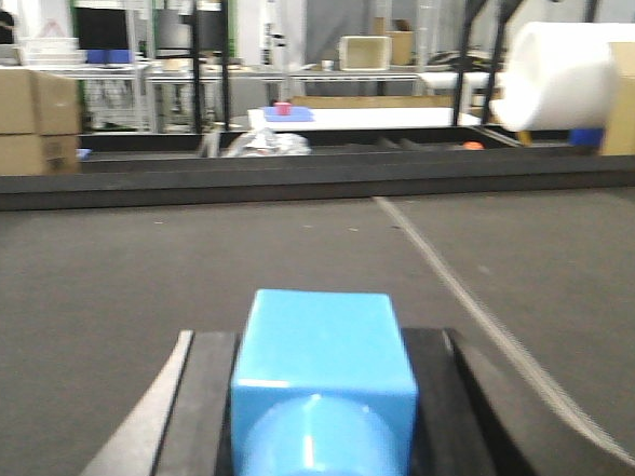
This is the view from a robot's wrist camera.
Between the spot at column 326, row 231 and the spot at column 28, row 362, the one that lies farther from the camera is the spot at column 326, row 231.
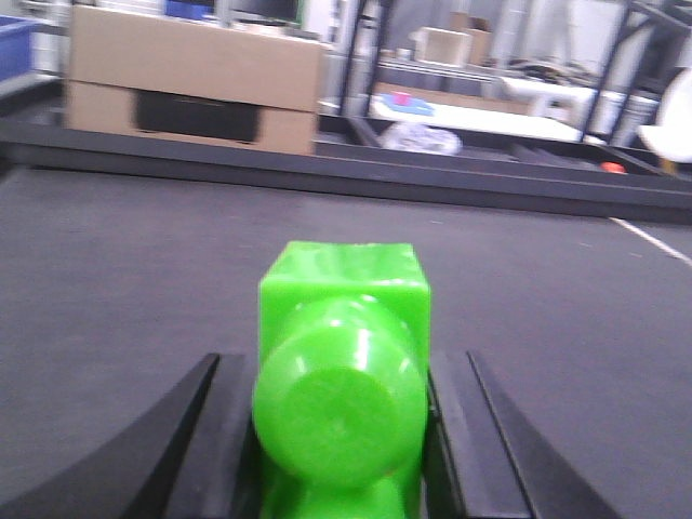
Between the spot at column 103, row 195 and the spot at column 297, row 186, the one that lies farther from the camera is the spot at column 297, row 186.
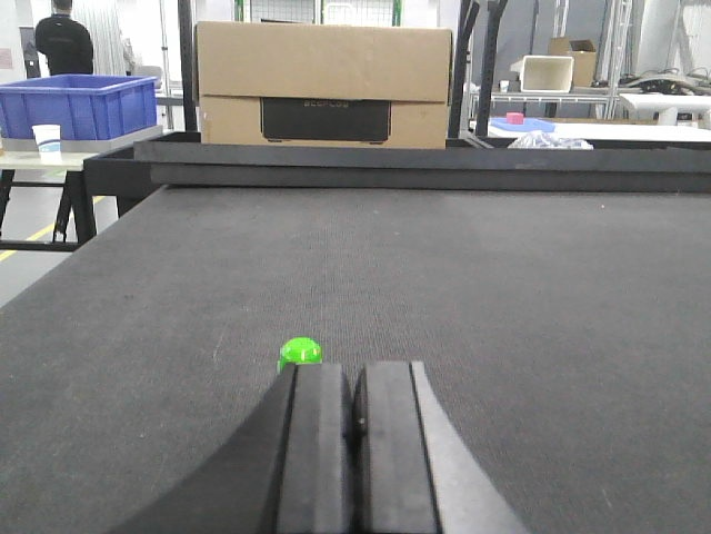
Between the spot at column 639, row 495 and the spot at column 433, row 399, the one that lies farther from the camera is the spot at column 639, row 495.
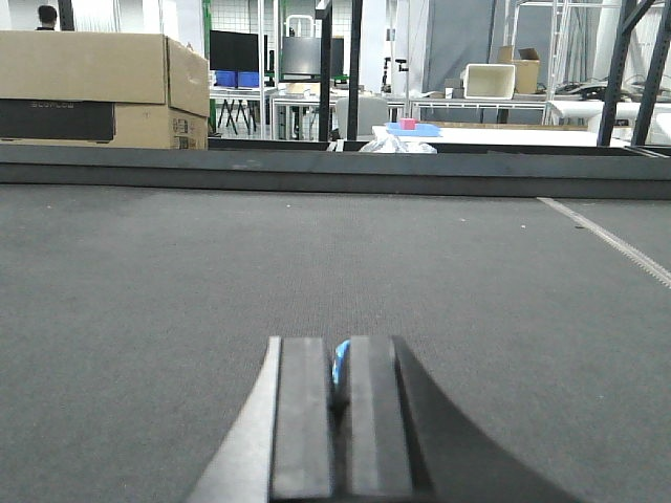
Between the spot at column 39, row 453 and the spot at column 525, row 175, the one that lies farther from the camera is the spot at column 525, row 175.
